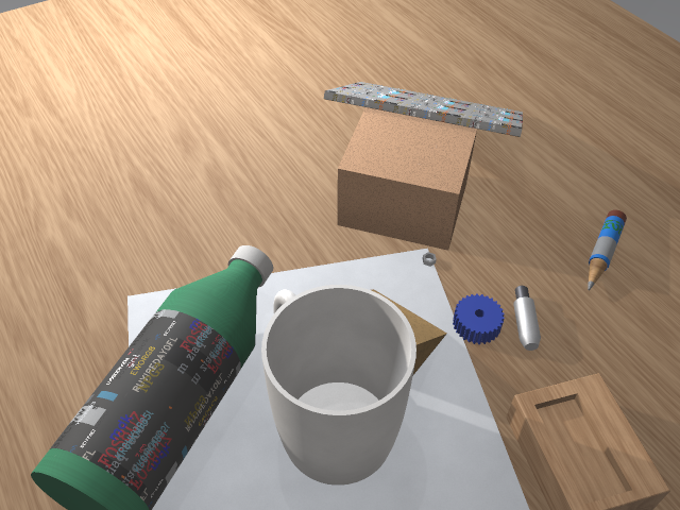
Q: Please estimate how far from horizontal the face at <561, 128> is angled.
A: 0 deg.
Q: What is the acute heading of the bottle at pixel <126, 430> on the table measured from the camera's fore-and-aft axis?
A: 24 deg.
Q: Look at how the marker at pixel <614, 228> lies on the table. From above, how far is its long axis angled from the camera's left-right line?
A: 62 deg.
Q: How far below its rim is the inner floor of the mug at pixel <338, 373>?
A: 0.10 m.
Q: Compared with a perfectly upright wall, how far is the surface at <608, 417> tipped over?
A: 90 deg.
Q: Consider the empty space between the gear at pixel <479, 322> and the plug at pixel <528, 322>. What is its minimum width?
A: 0.01 m.
